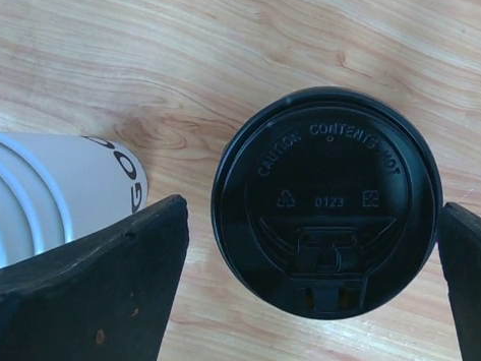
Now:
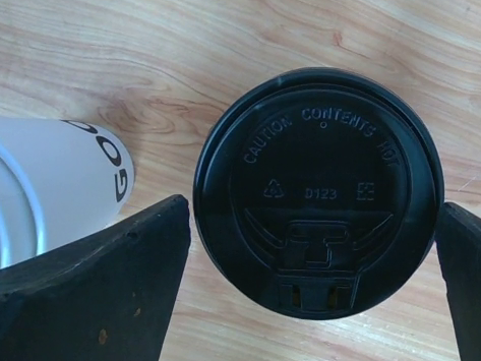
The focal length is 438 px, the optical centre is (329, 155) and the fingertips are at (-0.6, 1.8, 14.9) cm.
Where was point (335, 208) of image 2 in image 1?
[342, 215]
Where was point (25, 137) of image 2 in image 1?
[53, 152]
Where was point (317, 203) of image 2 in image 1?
[326, 211]
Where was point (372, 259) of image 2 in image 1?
[378, 262]
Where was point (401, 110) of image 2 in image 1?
[401, 124]
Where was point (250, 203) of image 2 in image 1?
[265, 213]
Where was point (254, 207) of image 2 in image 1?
[268, 216]
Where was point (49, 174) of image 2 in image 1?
[75, 186]
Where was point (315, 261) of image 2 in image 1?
[326, 265]
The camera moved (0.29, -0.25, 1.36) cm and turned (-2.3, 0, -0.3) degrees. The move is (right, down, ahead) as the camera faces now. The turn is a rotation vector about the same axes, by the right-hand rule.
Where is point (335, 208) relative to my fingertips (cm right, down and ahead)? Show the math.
In image 1: (342, 215)
Lens distortion: small
With the camera's turn undone = (342, 215) rotated by (2.3, 0, 0.3) degrees = (342, 197)
Shift in y = 197 - 208 = -11 px
Pixels from centre = 197 - 155 = 42 px
Depth = (focal length · move down - pixels from centre · move ahead) / shift = (438 · (-0.25) - 42 · 1.36) / (-11) = (-109.5 - 57.12) / (-11) = -166.62 / (-11) = 15.1 cm
Right of the camera = (x - centre x) · depth / focal length = (335 - 329) · 15.1 / 438 = 0.2 cm
Down from the camera = (y - centre y) · depth / focal length = (208 - 155) · 15.1 / 438 = 1.8 cm
From the fingertips = (right, down, depth) - fingertips = (0.2, 1.8, 15.1) - (-0.6, 1.8, 14.9) = (0.8, 0.0, 0.2) cm
Is that point where the fingertips would close? yes
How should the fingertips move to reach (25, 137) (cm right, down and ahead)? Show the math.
In image 1: (53, 152)
Lens distortion: small
With the camera's turn undone = (53, 152) rotated by (2.3, 0, 0.3) degrees = (53, 133)
Shift in x = 53 - 25 = 28 px
Pixels from centre = 53 - 329 = -276 px
Depth = (focal length · move right - pixels from centre · move ahead) / shift = (438 · 0.29 - (-276) · 1.36) / 28 = (127.02 - (-375.36)) / 28 = 502.38 / 28 = 17.9 cm
Right of the camera ≈ -12.6 cm
Down from the camera ≈ -0.7 cm
From the fingertips = (right, down, depth) - fingertips = (-12.6, -0.7, 17.9) - (-0.6, 1.8, 14.9) = (-12.0, -2.5, 3.0) cm
Is that point where the fingertips would close? no
